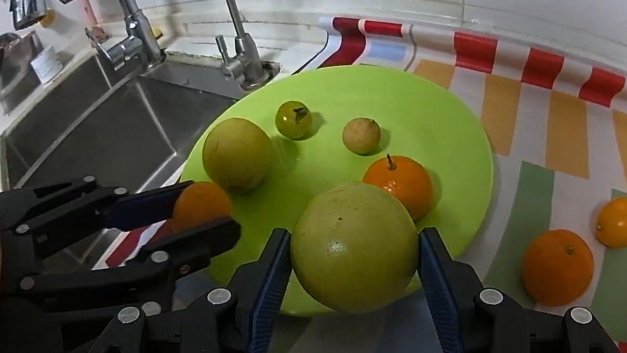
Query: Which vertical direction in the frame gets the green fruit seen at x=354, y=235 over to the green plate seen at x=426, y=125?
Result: up
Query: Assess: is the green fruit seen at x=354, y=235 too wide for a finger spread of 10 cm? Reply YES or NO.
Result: NO
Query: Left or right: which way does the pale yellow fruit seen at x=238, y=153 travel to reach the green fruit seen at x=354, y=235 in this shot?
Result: right
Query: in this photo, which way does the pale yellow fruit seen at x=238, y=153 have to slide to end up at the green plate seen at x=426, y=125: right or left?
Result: right
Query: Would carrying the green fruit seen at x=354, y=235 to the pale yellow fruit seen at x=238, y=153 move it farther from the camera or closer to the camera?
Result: farther
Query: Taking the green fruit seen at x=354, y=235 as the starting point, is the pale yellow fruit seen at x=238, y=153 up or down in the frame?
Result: up
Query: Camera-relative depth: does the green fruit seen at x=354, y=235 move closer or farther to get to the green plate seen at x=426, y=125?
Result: farther
